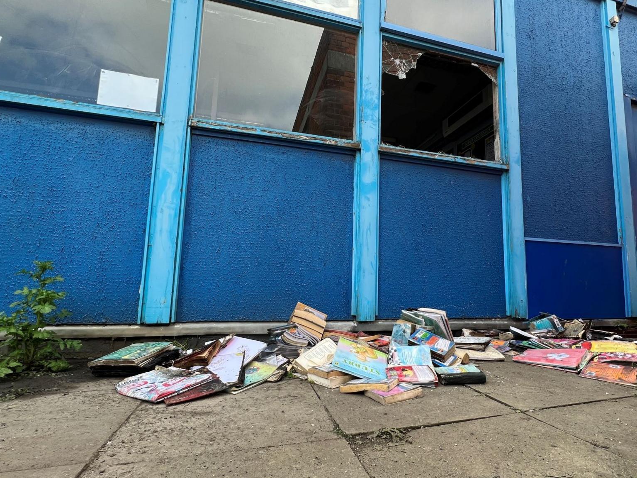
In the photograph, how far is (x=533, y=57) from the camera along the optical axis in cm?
420

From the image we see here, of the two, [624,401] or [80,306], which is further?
[80,306]

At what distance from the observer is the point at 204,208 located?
3.23 m

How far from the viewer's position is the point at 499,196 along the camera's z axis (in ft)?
12.7

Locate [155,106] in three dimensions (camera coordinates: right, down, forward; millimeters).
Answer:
(-1458, -1205, 3258)

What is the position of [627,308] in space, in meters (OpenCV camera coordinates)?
(4.03, 0.90, 4.02)

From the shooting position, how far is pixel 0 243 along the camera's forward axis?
2.91 meters

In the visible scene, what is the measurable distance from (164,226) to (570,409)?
3.22m

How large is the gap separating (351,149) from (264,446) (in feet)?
9.26

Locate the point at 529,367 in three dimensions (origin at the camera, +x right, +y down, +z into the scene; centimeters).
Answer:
(177, 107, 266)

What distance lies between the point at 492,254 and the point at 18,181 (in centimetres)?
453

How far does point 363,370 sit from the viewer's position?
2.25 m

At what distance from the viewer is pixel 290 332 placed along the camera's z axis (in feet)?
9.65

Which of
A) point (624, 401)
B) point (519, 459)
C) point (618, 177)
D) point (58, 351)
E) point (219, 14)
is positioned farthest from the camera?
point (618, 177)

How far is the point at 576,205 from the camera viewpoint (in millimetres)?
4076

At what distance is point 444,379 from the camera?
225 cm

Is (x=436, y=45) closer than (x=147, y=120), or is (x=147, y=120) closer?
(x=147, y=120)

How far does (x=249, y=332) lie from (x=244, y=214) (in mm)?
1085

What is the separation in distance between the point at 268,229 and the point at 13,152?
6.80 feet

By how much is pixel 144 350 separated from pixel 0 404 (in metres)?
0.75

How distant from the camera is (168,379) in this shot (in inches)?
89.2

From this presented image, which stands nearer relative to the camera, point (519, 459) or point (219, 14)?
point (519, 459)

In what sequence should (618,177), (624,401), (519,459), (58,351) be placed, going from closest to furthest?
(519,459), (624,401), (58,351), (618,177)
